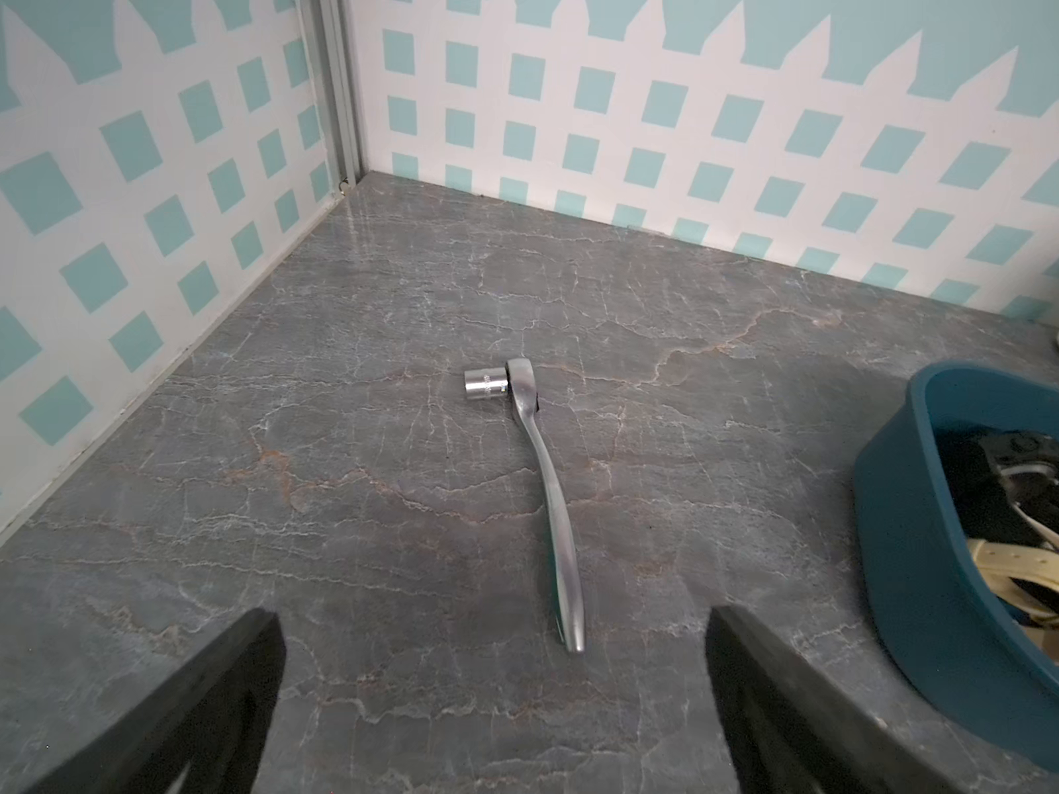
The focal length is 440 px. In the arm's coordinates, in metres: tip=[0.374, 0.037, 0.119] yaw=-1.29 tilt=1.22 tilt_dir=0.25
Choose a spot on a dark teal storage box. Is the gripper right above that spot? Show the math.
Dark teal storage box: at (929, 569)
Going straight down, the gripper lands at: (467, 722)
Gap right in the picture ≈ 0.183 m
Gap up in the picture ≈ 0.041 m
Picture right, in the arm's axes = (cos(yaw), sin(yaw)) = (cos(-1.29), sin(-1.29)) = (0.277, -0.961)
Picture up, in the arm's axes = (-sin(yaw), cos(yaw)) = (0.961, 0.277)
Move = gap right * picture right + gap up * picture up = 0.183 * (0.277, -0.961) + 0.041 * (0.961, 0.277) = (0.090, -0.165) m
Target = tip + move = (0.374, 0.037) + (0.090, -0.165) = (0.464, -0.128) m
Distance to move = sqrt(0.090^2 + (-0.165)^2) = 0.188 m
Lined up (within 0.02 m)? 0.188 >= 0.02, so no
